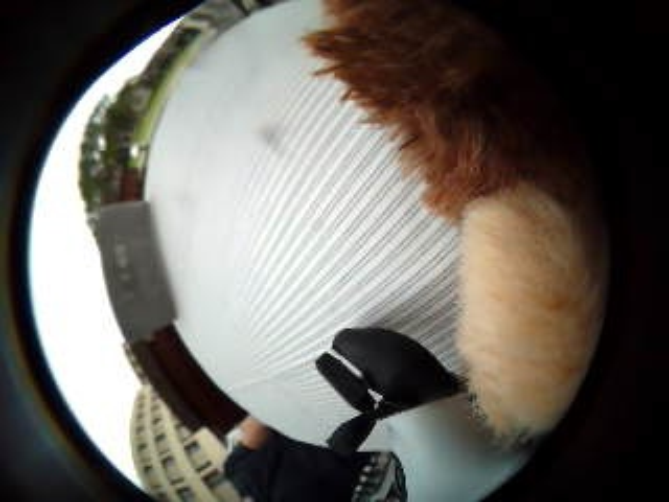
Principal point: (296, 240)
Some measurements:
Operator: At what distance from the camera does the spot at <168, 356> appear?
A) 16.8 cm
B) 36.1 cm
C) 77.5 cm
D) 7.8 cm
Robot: C) 77.5 cm
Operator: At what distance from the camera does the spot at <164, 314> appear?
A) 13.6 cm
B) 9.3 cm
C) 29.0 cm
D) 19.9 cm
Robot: C) 29.0 cm
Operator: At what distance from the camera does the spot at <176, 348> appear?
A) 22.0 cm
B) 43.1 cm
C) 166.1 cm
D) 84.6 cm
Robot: D) 84.6 cm
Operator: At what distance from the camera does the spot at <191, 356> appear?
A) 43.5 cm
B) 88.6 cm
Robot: B) 88.6 cm
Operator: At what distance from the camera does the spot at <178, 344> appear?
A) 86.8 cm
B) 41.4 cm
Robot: A) 86.8 cm
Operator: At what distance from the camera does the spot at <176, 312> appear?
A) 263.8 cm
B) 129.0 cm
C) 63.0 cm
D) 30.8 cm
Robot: D) 30.8 cm
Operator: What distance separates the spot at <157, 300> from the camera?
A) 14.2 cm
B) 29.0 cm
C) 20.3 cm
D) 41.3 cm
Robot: B) 29.0 cm
